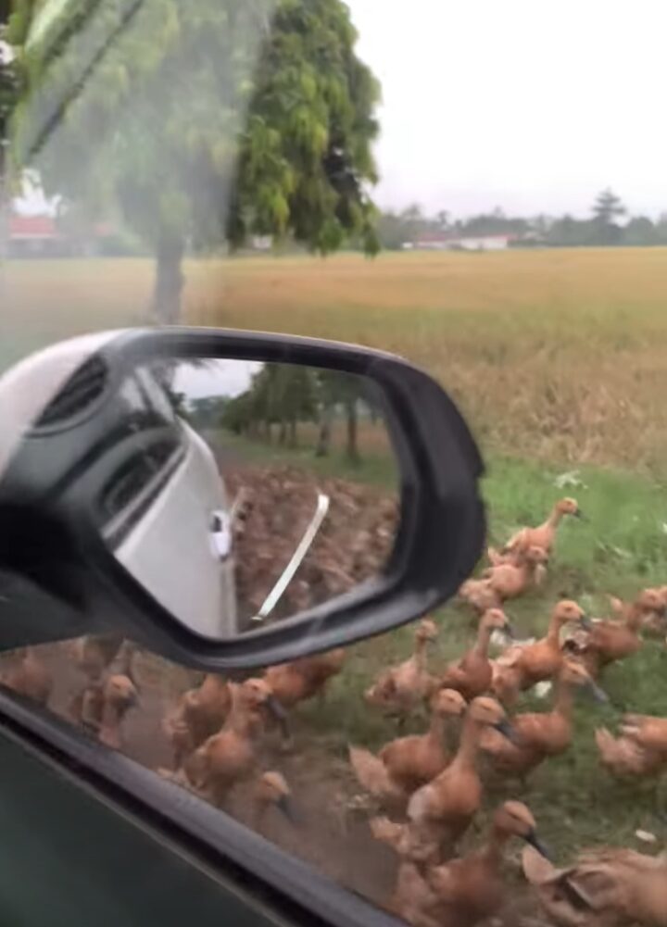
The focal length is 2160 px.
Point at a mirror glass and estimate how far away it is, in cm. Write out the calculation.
Pixel: (249, 490)
Edge pixels: (102, 487), (397, 490)
Size in pixels = sqrt((397 - 102)^2 + (490 - 487)^2) = 295 px
Physical size ≈ 17.0 cm
Depth = focal length * physical size / size in pixels = 2160 * 17.0 / 295 = 124.5 cm
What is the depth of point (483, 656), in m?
1.15
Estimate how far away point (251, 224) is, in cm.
138.6
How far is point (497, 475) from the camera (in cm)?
115.6
